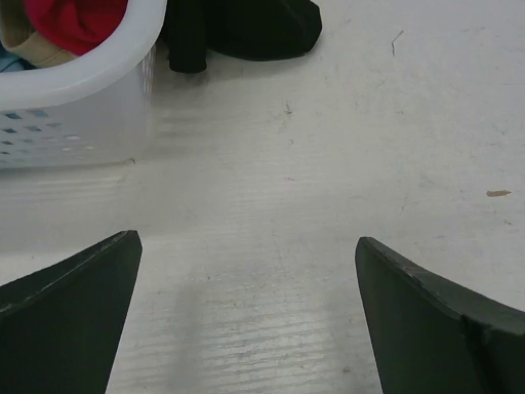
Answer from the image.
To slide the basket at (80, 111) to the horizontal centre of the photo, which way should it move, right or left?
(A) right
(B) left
(A) right
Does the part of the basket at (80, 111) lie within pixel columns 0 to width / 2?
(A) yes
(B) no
(A) yes
